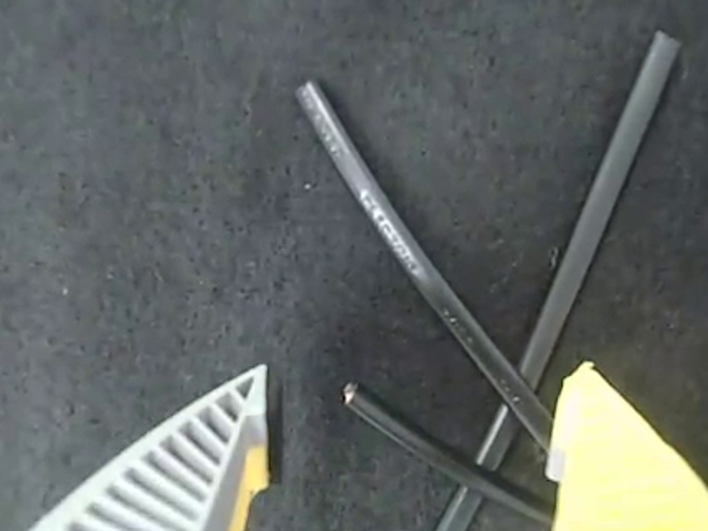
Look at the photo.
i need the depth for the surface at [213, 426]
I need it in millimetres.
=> 108 millimetres.
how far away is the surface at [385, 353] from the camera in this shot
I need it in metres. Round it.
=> 0.14 metres.
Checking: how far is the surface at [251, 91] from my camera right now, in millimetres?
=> 131 millimetres.
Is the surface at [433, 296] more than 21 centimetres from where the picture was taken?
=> No.
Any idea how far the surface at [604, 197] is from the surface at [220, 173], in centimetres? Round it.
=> 7 centimetres.
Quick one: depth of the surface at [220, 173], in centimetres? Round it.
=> 13 centimetres.
